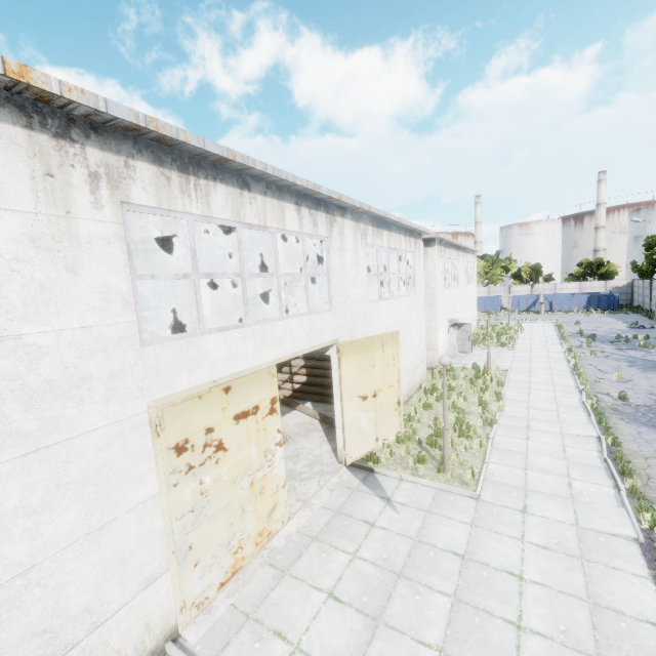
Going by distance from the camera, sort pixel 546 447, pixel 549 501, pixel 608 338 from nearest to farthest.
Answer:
pixel 549 501
pixel 546 447
pixel 608 338

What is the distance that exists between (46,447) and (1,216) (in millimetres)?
2675

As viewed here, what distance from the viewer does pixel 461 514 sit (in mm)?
7879

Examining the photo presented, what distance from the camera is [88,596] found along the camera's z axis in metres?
4.32

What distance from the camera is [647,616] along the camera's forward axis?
5.31 m

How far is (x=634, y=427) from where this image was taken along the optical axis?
452 inches

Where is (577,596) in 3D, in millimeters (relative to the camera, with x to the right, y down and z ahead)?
(4349, 4670, 5715)

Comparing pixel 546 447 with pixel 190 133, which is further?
pixel 546 447

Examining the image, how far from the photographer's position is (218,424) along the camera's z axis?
19.8ft

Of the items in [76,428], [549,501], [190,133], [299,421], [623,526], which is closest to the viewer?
[76,428]

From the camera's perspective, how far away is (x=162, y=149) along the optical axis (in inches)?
201

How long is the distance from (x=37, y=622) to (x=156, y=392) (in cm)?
287

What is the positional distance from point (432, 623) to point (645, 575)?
4153mm

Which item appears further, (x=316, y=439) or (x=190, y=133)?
(x=316, y=439)

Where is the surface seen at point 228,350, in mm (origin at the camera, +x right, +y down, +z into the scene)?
(-1907, 420, 6258)

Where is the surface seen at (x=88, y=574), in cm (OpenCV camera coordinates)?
(-315, 325, 432)

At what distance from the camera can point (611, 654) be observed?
482 cm

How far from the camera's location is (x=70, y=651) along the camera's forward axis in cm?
416

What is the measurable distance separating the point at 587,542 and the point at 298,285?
58.7 feet

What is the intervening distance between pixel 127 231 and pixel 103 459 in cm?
320

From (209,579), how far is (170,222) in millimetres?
12881

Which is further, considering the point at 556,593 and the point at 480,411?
the point at 480,411

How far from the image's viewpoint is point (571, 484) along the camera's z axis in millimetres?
8703
